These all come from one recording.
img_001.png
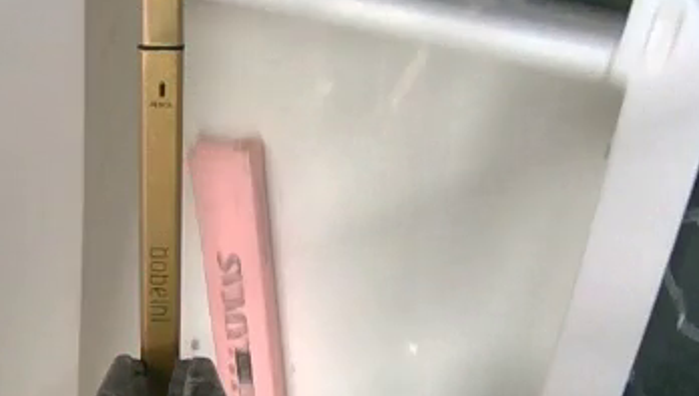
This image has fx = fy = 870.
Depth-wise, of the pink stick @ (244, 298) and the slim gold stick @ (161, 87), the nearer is the slim gold stick.
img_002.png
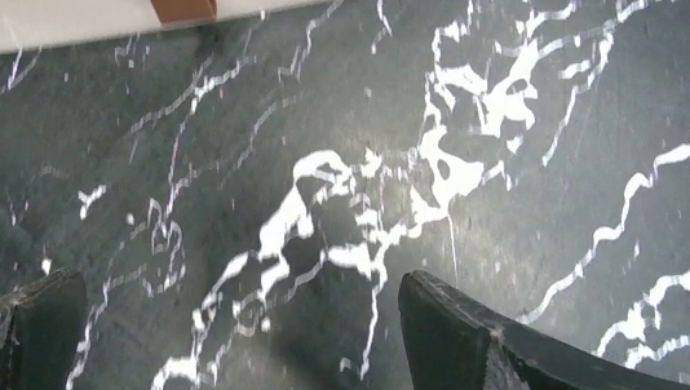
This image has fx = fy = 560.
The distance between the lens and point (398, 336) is 9.0 inches.
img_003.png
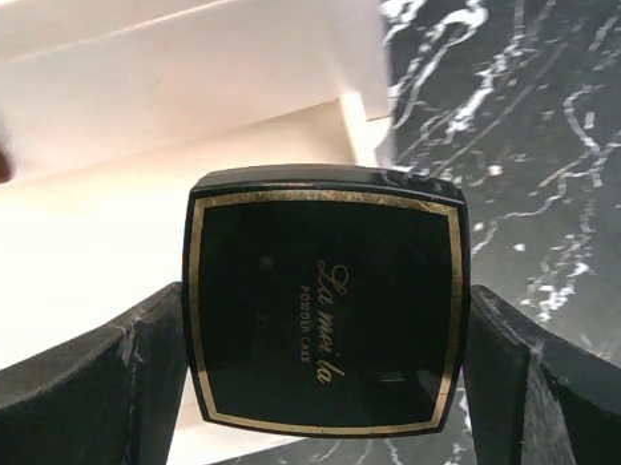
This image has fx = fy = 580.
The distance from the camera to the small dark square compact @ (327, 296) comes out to 5.2 inches.
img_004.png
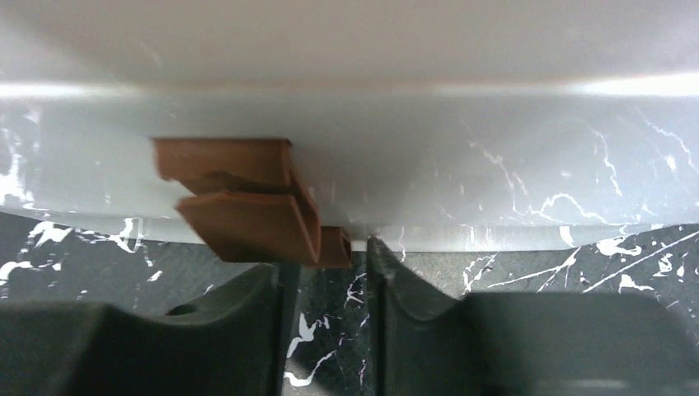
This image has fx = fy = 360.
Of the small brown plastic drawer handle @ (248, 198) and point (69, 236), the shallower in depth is the small brown plastic drawer handle @ (248, 198).
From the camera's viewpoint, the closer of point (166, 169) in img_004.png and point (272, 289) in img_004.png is point (166, 169) in img_004.png.
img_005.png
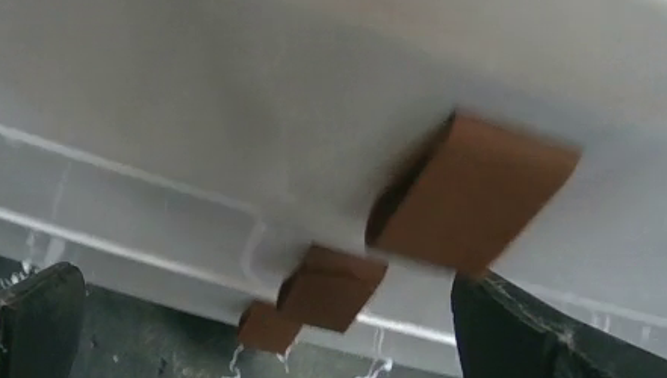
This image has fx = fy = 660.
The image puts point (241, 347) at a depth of 11.1 inches.
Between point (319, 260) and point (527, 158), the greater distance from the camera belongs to point (319, 260).
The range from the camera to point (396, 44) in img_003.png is 14.3 inches.
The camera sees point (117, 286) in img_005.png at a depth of 10.2 inches.
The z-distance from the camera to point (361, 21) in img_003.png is 6.4 inches.
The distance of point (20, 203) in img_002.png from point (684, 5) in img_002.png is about 11.0 inches.
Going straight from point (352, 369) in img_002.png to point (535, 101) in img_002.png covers 5.1 inches.
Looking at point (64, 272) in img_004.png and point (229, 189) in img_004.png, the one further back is point (64, 272) in img_004.png.
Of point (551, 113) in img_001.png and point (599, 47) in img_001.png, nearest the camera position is point (599, 47) in img_001.png.
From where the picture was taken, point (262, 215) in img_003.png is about 5.1 inches away.
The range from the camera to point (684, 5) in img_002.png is 9.3 inches.
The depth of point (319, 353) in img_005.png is 11.5 inches.
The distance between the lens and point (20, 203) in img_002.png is 8.9 inches.
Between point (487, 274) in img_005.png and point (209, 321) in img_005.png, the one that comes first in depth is point (487, 274) in img_005.png.
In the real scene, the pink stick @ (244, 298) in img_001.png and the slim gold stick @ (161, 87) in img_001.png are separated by 5.9 inches, point to point.
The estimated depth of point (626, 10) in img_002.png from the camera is 9.3 inches.
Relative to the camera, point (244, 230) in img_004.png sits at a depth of 3.5 inches.
